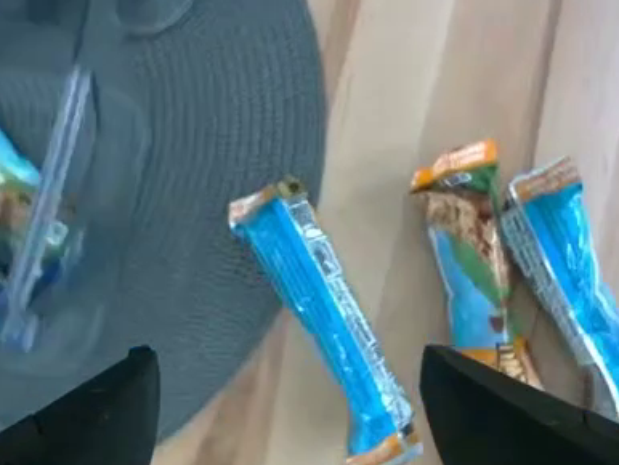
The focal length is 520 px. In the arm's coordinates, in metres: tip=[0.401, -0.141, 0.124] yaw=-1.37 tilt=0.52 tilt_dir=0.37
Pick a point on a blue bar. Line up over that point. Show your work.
Blue bar: at (324, 326)
Spot straight below the gripper: (304, 368)
Offset right in the picture ≈ 0.009 m
Offset up in the picture ≈ 0.018 m
Picture right, in the arm's axes = (cos(yaw), sin(yaw)) = (cos(-1.37), sin(-1.37)) = (0.199, -0.980)
Picture up, in the arm's axes = (-sin(yaw), cos(yaw)) = (0.980, 0.199)
Move = offset right × picture right + offset up × picture up = 0.009 × (0.199, -0.980) + 0.018 × (0.980, 0.199) = (0.019, -0.005) m
Target = tip + move = (0.401, -0.141) + (0.019, -0.005) = (0.420, -0.146) m
Distance to move = √(0.019² + (-0.005)²) = 0.01965 m
Lined up before moving (within 0.02 m)? 0.01965 < 0.02, so yes
